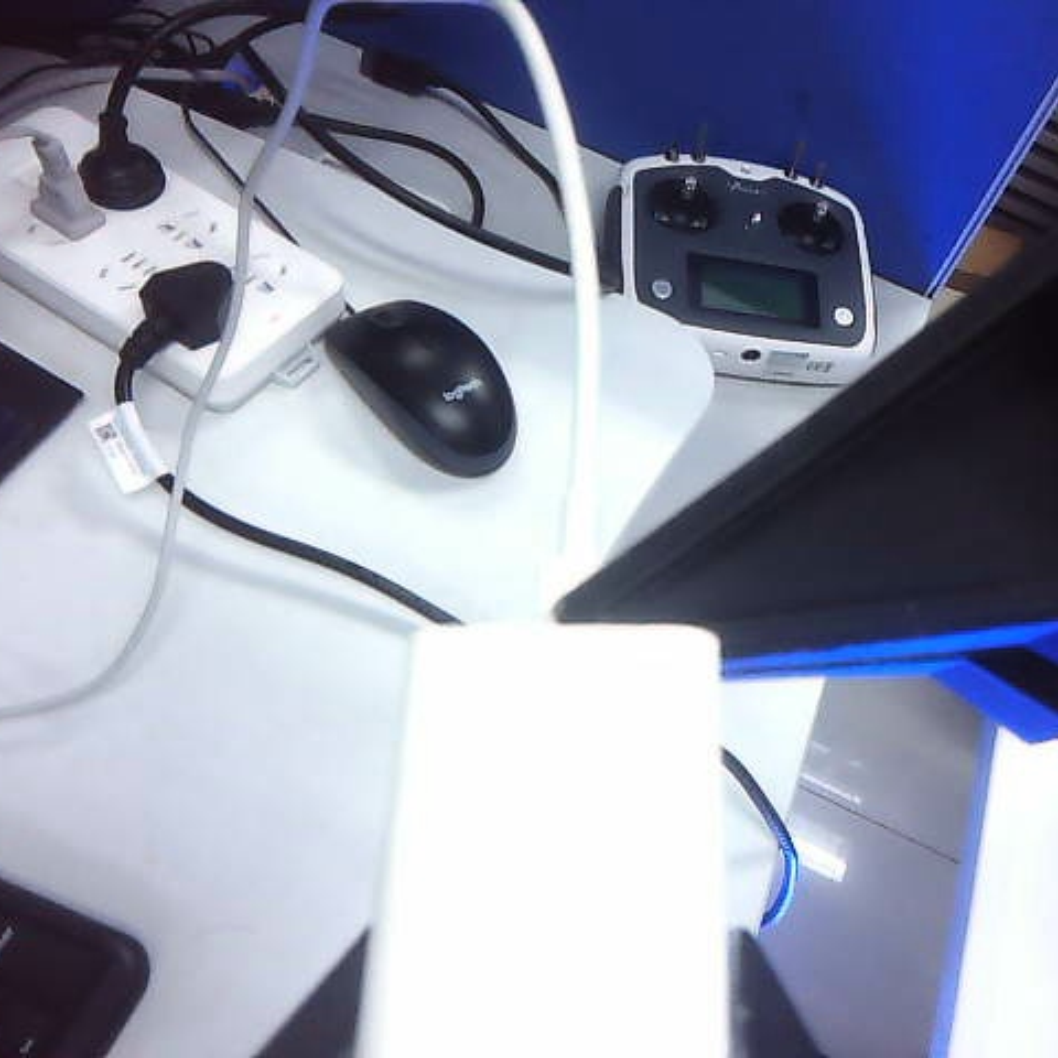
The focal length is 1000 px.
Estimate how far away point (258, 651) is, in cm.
40.9
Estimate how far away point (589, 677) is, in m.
0.088
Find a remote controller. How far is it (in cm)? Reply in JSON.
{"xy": [746, 263], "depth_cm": 63.5}
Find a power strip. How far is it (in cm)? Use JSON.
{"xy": [142, 254], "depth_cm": 47.3}
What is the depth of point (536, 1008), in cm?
7.7
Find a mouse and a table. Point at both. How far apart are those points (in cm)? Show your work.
Mouse: pixel (419, 384), depth ≈ 46.1 cm
Table: pixel (65, 583), depth ≈ 40.4 cm
Gap in the image plane ≈ 15.6 cm
Depth gap = 46.1 − 40.4 = 5.7 cm
Total distance = √(gap in the image plane² + depth gap²) = √(15.6² + 5.7²) = 16.6 cm
